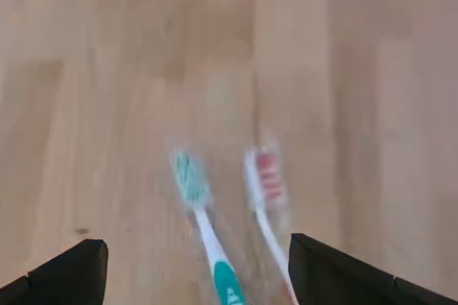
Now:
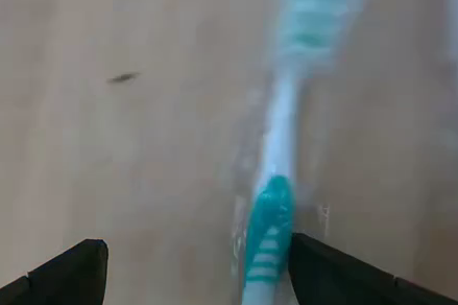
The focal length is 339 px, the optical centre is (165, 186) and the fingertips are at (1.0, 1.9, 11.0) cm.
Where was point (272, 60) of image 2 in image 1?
[180, 210]
